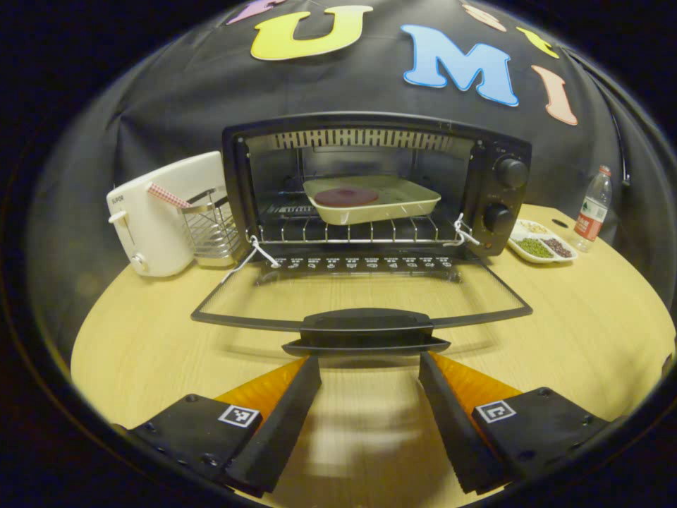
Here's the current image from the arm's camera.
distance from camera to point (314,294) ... 25 cm
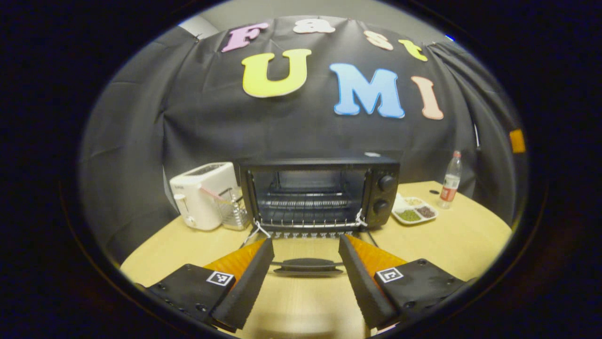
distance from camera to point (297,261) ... 24 cm
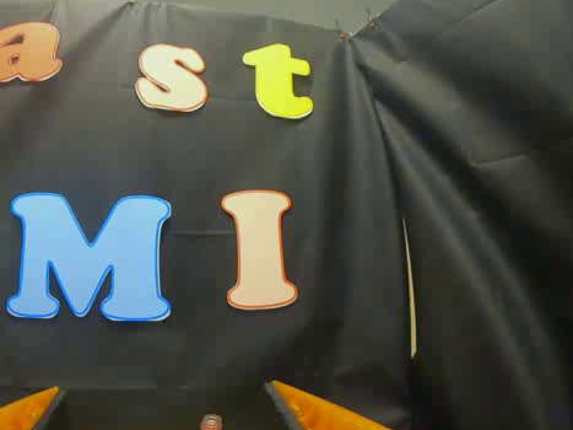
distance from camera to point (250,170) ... 96 cm
